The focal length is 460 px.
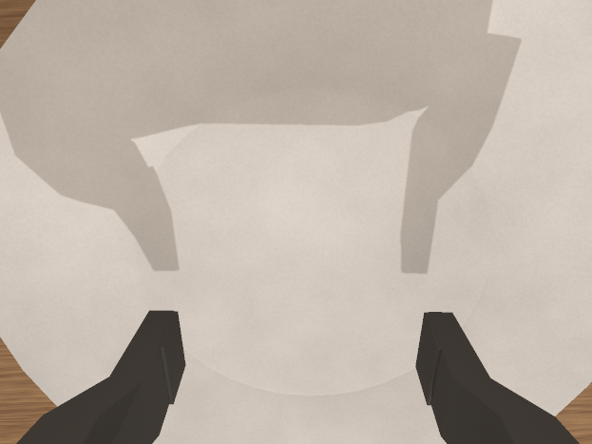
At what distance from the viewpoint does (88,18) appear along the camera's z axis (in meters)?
0.108

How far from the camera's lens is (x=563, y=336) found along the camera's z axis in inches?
5.96

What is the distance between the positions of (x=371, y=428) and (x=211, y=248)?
3.81 inches

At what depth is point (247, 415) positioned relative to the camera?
0.586 ft

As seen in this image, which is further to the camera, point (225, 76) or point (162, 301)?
point (162, 301)

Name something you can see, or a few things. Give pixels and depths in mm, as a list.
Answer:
- plate (314, 201): 141 mm

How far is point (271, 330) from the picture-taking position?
165 millimetres

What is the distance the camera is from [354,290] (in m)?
0.156

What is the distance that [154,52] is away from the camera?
0.115 meters

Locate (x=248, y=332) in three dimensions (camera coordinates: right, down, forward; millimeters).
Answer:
(-17, 40, 165)

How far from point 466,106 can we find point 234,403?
135 mm

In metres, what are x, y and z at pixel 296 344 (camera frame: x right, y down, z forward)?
(0.000, 0.045, 0.167)

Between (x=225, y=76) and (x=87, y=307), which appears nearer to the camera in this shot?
(x=225, y=76)

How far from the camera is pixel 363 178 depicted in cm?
13.8

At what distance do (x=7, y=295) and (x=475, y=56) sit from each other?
0.502ft

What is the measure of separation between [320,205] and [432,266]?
44 mm

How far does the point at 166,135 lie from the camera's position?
131 millimetres
